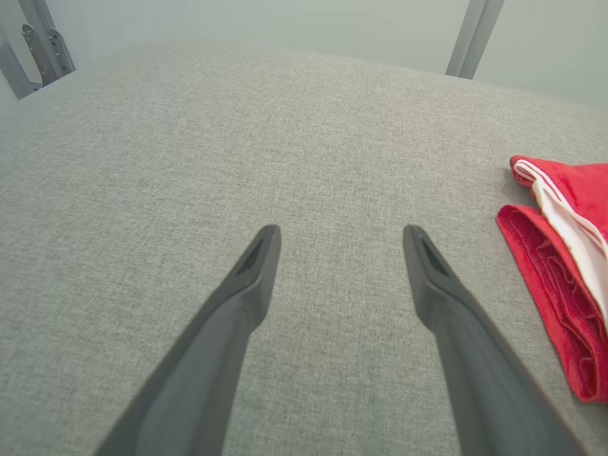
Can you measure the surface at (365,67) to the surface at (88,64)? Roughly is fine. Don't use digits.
Three hundred eighteen millimetres
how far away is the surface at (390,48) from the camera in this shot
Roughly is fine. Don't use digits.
Six hundred sixty-five millimetres
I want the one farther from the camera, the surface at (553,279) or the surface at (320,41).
The surface at (320,41)
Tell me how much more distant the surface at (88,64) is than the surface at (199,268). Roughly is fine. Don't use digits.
One hundred seventy-six millimetres
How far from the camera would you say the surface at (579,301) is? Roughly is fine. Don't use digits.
One hundred forty-seven millimetres
